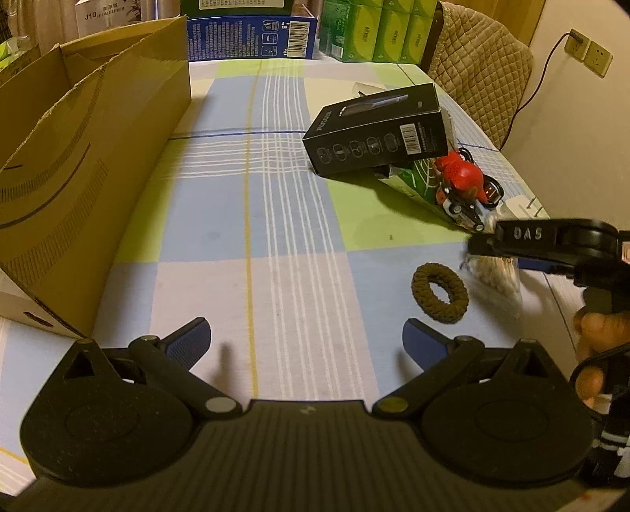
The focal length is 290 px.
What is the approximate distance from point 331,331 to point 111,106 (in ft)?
0.74

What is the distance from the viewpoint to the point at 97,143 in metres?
0.15

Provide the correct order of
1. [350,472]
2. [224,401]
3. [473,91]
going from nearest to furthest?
[350,472], [224,401], [473,91]

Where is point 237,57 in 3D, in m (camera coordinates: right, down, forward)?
(-0.131, -0.359, 0.455)

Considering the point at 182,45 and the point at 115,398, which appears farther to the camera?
the point at 182,45

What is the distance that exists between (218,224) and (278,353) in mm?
115

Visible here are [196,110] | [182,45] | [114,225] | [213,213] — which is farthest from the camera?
[196,110]

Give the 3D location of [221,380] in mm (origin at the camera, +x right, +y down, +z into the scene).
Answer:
(-52, 79, 161)

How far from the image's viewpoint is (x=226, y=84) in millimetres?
385

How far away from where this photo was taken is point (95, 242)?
16.7 centimetres

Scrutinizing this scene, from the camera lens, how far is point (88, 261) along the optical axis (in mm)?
159

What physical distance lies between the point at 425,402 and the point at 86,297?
0.20 m

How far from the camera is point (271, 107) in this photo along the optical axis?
352 millimetres

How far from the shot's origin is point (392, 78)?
48.1 centimetres

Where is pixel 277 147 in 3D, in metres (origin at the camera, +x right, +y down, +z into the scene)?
(-0.032, -0.109, 0.301)

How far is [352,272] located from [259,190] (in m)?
0.11

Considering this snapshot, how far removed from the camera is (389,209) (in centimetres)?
26.4

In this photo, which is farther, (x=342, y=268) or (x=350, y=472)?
(x=342, y=268)

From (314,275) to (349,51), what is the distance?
493mm

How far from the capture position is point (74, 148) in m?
0.13

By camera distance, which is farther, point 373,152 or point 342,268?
point 373,152

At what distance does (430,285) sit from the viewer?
0.22 meters

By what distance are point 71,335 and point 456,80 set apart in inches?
35.88
